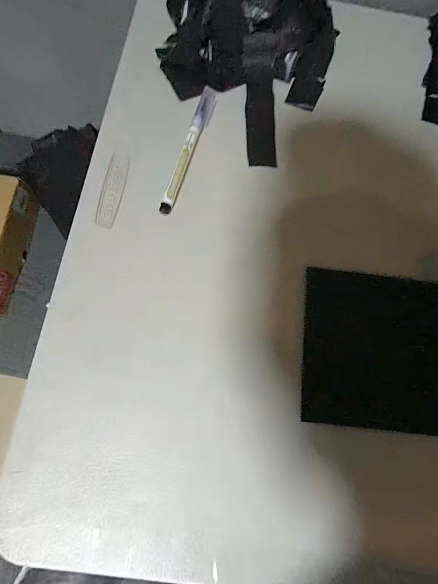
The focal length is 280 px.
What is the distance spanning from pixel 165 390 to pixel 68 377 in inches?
3.15

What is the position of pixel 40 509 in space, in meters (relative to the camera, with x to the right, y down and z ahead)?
(-0.129, 0.158, 0.201)

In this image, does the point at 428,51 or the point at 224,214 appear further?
the point at 428,51

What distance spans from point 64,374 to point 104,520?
11.1 centimetres

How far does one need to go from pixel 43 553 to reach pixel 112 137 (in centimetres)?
33.9

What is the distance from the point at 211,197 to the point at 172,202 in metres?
0.041

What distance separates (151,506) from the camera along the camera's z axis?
0.699 ft

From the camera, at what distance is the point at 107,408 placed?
23.1 centimetres

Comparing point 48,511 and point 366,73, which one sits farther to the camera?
point 366,73

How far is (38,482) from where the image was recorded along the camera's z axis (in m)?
0.205

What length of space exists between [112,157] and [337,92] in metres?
0.252

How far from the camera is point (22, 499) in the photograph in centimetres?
20.0

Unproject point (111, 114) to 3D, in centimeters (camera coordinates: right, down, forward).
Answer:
(-10.7, -17.5, 27.3)

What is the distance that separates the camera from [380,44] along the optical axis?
0.322 metres

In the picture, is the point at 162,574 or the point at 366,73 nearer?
the point at 162,574

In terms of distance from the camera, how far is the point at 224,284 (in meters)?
0.271

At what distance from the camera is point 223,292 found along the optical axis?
0.888 ft

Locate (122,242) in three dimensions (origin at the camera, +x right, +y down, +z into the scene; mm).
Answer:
(-88, -45, 251)

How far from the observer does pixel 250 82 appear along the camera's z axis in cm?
28.6

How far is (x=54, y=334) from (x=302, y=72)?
35.8cm

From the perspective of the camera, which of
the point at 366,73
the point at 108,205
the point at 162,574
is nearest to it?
the point at 162,574

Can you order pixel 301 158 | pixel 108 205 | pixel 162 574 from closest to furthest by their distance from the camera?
pixel 162 574
pixel 108 205
pixel 301 158

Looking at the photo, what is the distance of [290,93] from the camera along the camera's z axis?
0.973 ft
